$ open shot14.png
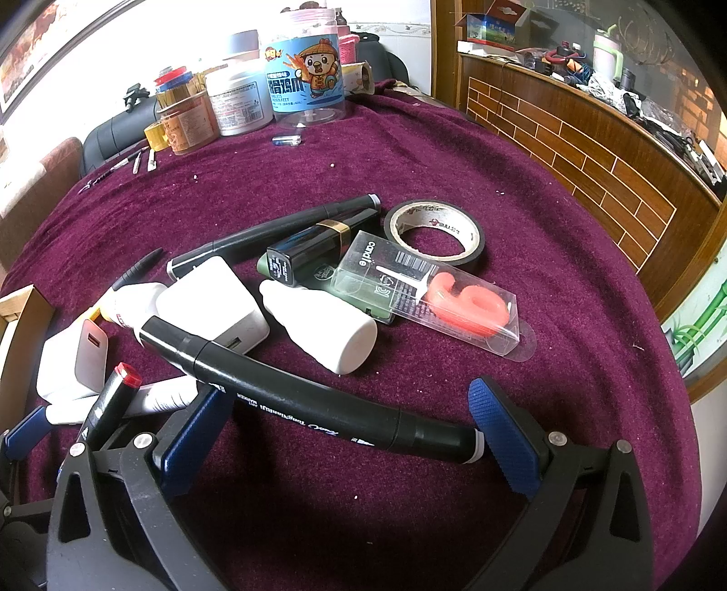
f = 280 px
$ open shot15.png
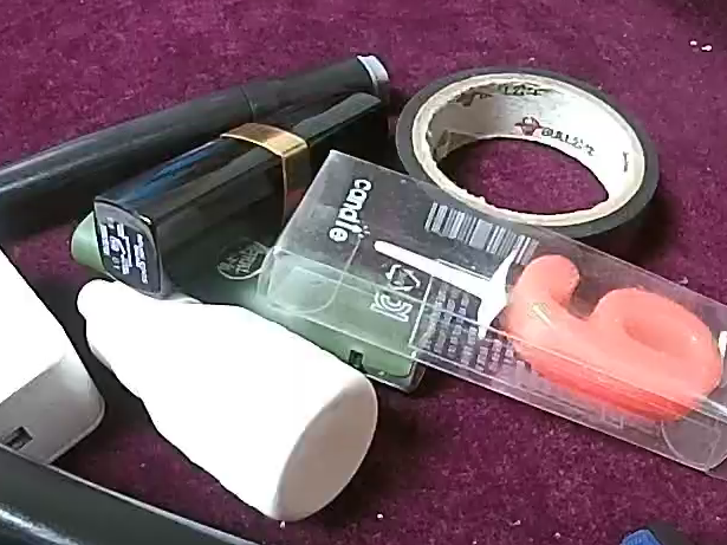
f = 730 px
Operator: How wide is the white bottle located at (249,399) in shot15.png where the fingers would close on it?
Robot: 2.5 cm.
